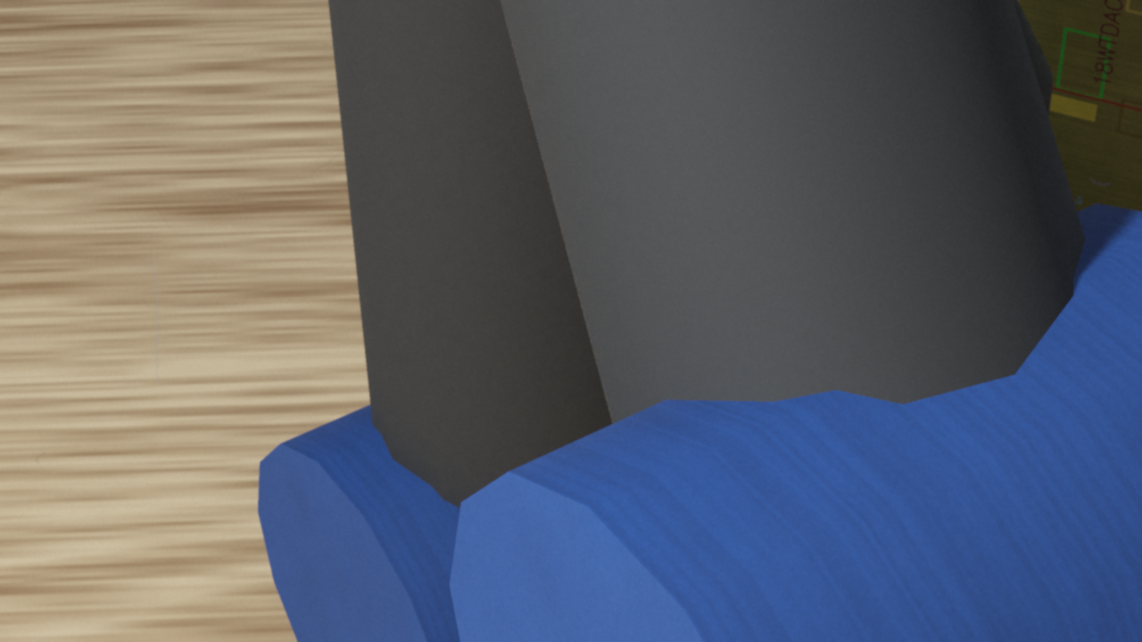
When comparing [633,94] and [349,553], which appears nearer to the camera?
[633,94]

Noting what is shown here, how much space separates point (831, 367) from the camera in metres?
0.362

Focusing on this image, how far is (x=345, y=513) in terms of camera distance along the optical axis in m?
0.619

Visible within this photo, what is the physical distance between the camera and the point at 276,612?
2.647 feet

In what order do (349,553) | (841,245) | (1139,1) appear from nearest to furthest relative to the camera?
(841,245) < (349,553) < (1139,1)

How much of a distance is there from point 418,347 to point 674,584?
0.859ft

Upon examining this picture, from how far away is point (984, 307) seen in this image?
364 mm

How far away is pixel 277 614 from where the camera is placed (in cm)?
80.6

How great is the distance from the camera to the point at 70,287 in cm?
91.9

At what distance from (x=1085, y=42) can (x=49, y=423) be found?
34.8cm

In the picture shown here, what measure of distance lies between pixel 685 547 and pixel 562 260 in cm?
23.3

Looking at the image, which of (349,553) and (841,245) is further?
(349,553)

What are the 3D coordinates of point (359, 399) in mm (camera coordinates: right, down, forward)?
(-68, 25, 876)

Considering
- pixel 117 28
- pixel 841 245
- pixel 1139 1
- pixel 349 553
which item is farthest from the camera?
pixel 117 28

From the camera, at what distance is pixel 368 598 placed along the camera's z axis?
628 mm

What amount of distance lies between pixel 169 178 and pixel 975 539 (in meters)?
0.652

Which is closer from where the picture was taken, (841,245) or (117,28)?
(841,245)

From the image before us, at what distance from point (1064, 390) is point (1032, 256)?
0.022 metres

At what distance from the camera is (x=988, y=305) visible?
36.5cm

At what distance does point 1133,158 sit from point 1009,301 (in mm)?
513

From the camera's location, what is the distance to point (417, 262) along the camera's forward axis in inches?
22.63

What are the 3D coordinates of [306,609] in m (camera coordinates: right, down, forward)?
(-0.065, 0.071, 0.673)

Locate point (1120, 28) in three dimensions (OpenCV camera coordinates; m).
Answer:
(0.169, -0.090, 0.835)
